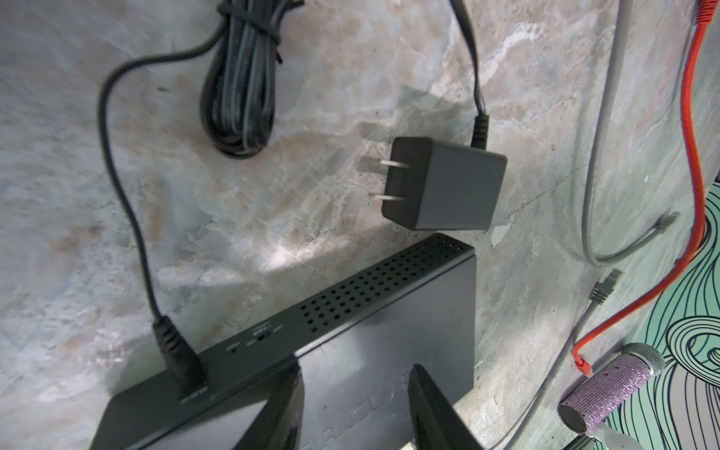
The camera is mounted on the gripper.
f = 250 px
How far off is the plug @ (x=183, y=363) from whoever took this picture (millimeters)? 82 mm
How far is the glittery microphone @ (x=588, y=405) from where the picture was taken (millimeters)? 353 mm
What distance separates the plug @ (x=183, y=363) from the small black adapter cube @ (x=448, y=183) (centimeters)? 11.3 cm
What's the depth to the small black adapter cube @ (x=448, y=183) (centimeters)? 10.4 cm
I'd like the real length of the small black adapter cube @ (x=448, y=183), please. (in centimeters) 5.4 cm
